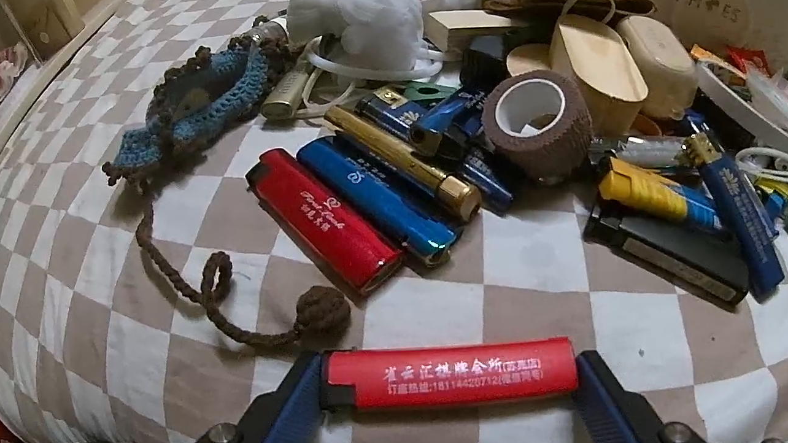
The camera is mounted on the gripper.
Side to side, the width of the red lighter located at (328, 226) is about 20 mm.
The range from the camera to the red lighter located at (328, 226) is 129 mm.
